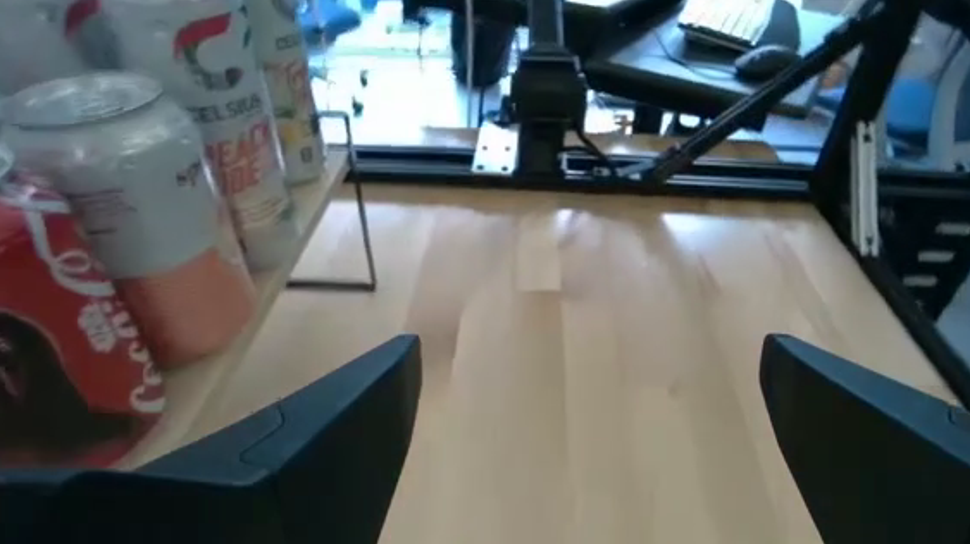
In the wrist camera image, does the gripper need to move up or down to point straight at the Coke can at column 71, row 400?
down
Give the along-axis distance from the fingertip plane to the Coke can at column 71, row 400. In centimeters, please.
6.7
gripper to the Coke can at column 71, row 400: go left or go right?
left
